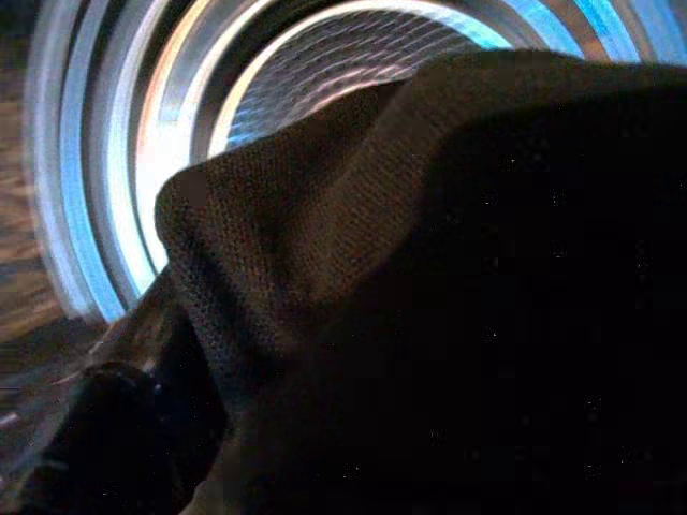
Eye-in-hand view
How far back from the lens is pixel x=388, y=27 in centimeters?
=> 38.6 cm
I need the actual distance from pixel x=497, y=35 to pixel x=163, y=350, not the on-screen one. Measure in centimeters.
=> 40.2 cm
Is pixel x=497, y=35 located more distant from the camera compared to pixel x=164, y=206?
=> yes
